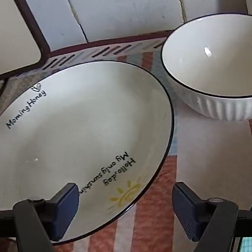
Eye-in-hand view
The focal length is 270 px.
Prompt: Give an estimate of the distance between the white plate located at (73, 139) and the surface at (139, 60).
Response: About 130 millimetres

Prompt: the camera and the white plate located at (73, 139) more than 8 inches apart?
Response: Yes

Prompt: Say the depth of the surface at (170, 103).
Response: About 218 millimetres

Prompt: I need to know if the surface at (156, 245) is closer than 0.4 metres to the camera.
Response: Yes

